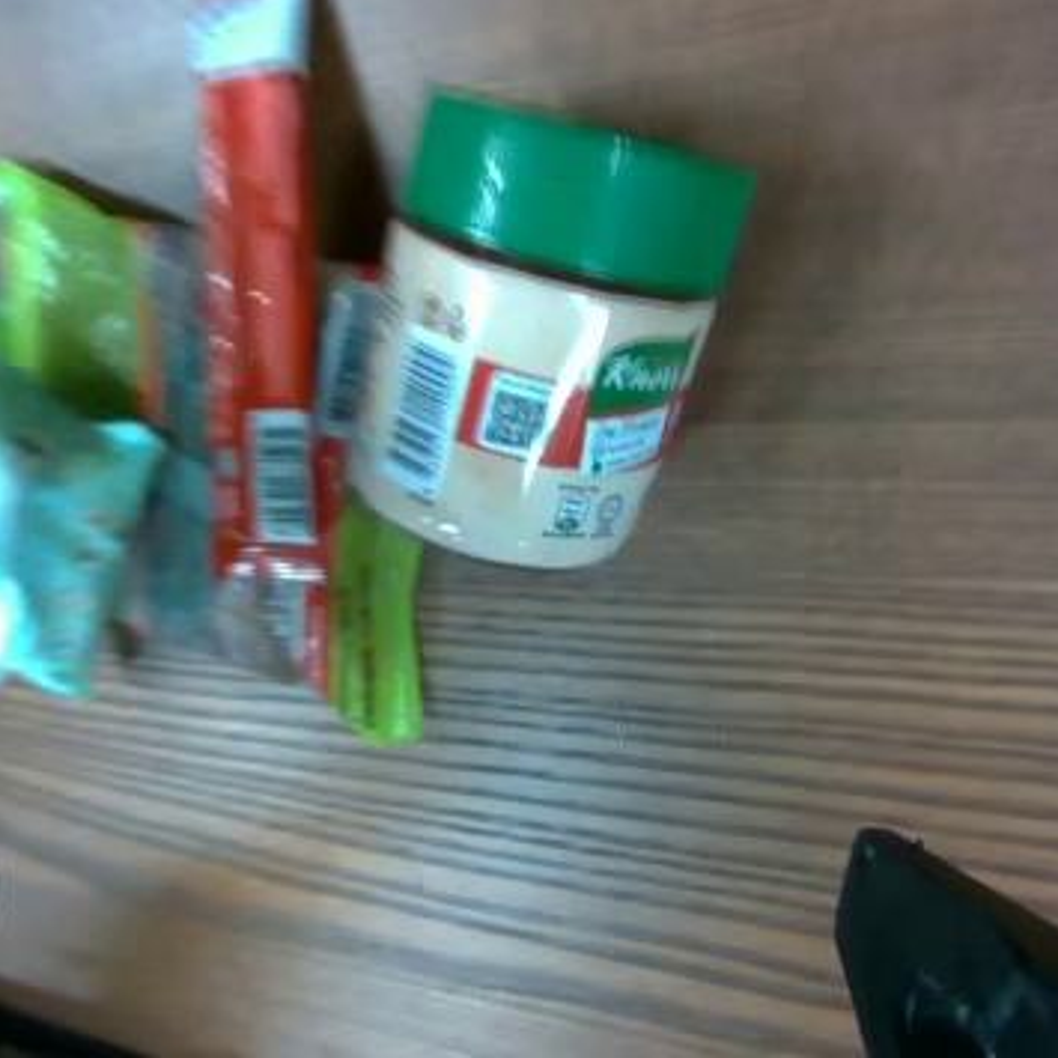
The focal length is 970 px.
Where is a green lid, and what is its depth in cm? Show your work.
Position in the image: (591, 204)
Endpoints: (414, 158), (738, 239)
Apparent size = √((738 - 414)² + (239 - 158)²) = 334 px
Physical size ≈ 6.2 cm
Distance = focal length × physical size / apparent size = 970 × 6.2 / 334 = 18.0 cm
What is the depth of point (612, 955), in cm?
28.8
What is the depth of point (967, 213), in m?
0.193
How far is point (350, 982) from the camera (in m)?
0.343
